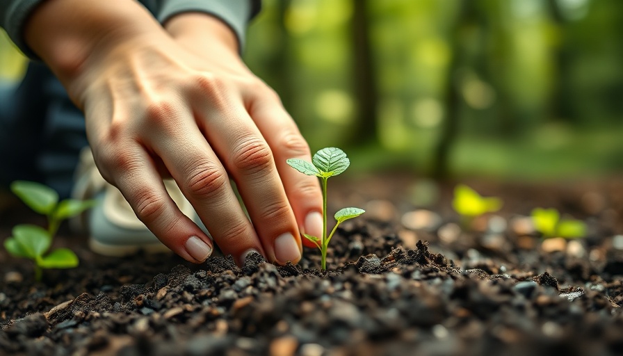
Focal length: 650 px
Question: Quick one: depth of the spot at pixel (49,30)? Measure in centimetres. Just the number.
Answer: 31.1

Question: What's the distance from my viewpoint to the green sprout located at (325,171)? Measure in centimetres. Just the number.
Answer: 27.0

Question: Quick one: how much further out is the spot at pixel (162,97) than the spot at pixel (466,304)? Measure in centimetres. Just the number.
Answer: 5.6

